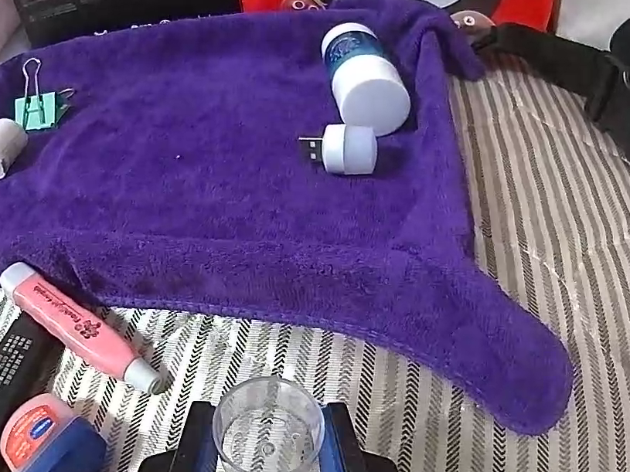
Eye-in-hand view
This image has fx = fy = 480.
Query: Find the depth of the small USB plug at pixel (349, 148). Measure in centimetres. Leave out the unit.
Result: 20.0
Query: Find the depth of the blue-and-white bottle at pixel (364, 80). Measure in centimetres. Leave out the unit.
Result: 20.5
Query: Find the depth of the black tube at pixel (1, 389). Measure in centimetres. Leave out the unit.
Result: 16.3
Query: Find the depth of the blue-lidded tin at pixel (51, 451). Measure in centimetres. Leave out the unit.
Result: 14.2
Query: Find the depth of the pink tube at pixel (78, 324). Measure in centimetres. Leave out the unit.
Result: 17.5
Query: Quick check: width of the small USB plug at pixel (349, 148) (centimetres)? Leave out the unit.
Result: 2.3
